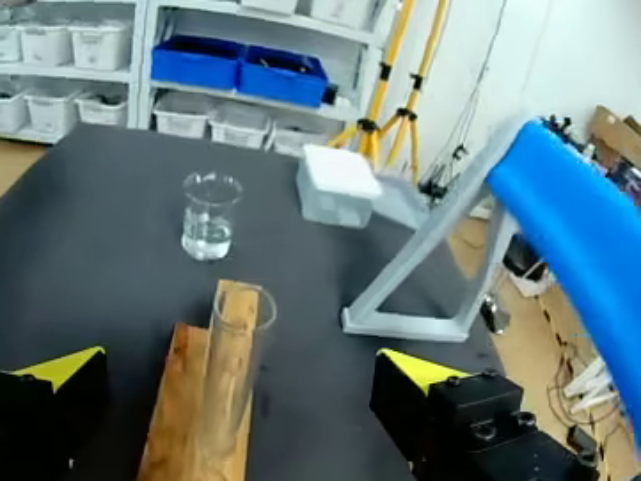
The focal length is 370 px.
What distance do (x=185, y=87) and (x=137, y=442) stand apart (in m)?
1.713

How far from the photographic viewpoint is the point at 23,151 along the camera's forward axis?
5.496ft

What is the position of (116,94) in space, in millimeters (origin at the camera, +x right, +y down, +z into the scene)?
(-1182, -873, 1861)

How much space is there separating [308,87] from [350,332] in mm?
1482

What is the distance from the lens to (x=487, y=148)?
11.40 inches

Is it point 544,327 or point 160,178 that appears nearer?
point 160,178

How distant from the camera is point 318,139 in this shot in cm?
213.8

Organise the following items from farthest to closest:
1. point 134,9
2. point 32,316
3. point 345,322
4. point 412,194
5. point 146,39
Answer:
point 134,9
point 146,39
point 412,194
point 345,322
point 32,316

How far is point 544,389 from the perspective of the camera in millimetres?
1465

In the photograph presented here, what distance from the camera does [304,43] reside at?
6.738 ft

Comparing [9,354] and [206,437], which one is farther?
[9,354]

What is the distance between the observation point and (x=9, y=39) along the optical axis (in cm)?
130.6

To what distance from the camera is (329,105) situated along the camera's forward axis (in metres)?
1.823

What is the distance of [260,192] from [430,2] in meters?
2.041

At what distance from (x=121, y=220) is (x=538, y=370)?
1.896m

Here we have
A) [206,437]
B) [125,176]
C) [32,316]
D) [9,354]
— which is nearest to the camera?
[206,437]

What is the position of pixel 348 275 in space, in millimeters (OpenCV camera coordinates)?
(37, 45, 476)

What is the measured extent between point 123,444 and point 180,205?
34.0 centimetres

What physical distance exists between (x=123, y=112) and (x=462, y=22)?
7.007 ft

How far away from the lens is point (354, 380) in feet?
1.154

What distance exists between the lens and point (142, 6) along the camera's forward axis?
1342 mm

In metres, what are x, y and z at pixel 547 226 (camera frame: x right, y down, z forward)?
(0.157, -0.007, 0.221)
